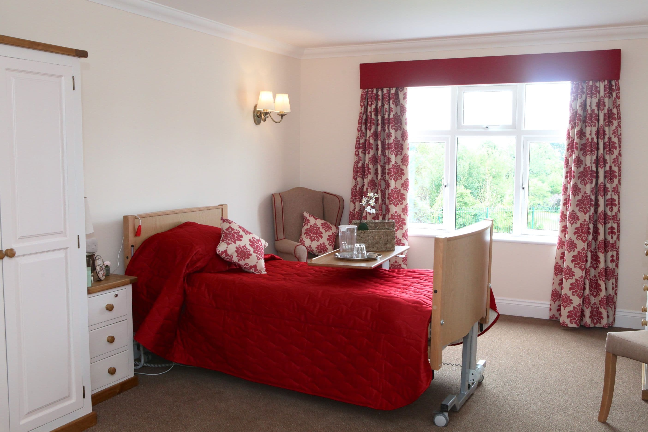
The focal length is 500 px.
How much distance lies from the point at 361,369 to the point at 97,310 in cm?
146

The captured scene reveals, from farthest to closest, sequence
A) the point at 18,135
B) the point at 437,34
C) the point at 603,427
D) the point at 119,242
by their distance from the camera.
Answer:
1. the point at 437,34
2. the point at 119,242
3. the point at 603,427
4. the point at 18,135

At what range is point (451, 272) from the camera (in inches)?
95.8

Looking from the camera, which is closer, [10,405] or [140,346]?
[10,405]

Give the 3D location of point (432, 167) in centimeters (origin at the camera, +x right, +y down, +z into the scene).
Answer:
(105, -46, 486)

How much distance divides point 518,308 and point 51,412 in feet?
12.2

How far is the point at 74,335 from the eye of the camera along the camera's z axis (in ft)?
8.05

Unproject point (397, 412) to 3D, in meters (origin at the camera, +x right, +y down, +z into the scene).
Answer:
(0.40, 1.05, 2.70)

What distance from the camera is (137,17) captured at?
327 cm

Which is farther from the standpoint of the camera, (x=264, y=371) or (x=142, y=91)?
(x=142, y=91)

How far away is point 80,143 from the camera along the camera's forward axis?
2.43 meters

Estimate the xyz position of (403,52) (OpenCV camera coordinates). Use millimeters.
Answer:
(741, -1527, 4707)

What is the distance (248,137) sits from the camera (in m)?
4.42

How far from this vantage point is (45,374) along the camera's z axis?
2.33 m

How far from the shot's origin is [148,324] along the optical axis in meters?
2.96

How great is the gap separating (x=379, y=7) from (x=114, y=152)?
2.02 meters

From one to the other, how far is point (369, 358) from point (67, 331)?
4.85 feet

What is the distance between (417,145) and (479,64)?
92 cm

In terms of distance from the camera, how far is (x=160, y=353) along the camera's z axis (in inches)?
121

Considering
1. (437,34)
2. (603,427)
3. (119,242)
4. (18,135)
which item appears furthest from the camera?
(437,34)

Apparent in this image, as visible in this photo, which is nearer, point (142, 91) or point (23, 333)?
point (23, 333)

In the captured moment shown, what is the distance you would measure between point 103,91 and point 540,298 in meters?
3.85

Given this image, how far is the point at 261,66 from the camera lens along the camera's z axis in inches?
177
